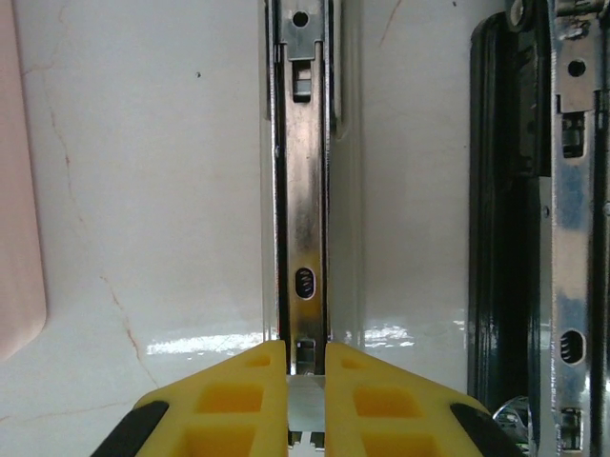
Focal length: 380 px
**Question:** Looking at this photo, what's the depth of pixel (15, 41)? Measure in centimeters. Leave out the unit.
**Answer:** 13.5

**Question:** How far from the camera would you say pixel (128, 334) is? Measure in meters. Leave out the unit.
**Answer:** 0.151

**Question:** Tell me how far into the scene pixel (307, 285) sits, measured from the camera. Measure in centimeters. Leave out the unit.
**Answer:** 10.7

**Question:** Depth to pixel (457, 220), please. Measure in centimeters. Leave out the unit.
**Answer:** 12.4

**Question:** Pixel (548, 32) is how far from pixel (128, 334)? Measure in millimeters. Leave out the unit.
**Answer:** 168

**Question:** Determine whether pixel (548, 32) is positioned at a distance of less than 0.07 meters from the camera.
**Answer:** nope

